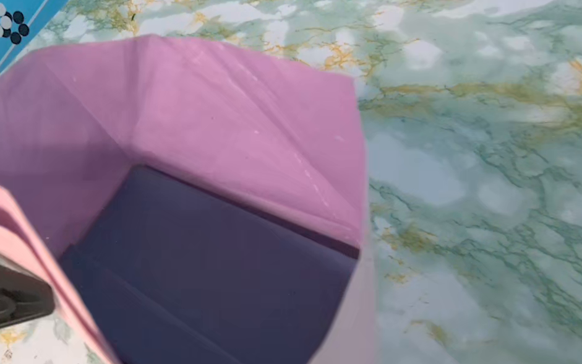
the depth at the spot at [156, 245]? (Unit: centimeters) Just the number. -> 17.3
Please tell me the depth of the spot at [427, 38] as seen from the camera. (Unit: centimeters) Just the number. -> 38.8
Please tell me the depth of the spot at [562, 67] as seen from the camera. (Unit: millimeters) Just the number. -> 343
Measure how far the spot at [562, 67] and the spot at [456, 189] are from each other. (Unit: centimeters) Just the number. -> 11.6
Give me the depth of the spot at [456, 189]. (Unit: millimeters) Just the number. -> 308
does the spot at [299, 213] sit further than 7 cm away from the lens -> yes
